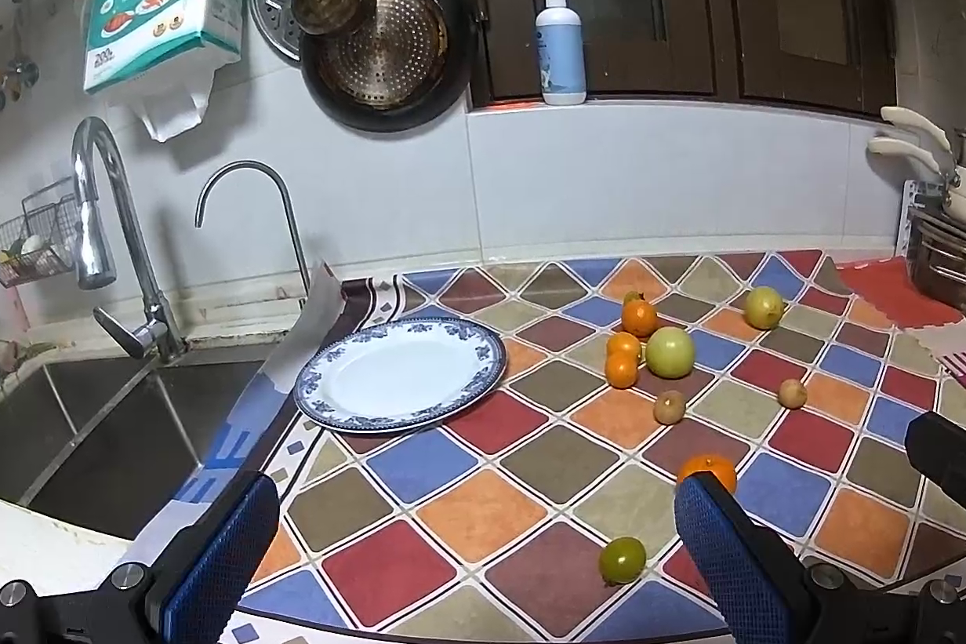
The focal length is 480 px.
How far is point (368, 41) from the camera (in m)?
0.473
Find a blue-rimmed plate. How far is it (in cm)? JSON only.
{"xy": [404, 373], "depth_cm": 47.9}
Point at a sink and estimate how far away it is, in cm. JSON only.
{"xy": [89, 424], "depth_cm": 48.0}
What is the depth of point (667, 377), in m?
0.418
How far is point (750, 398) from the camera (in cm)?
37.6
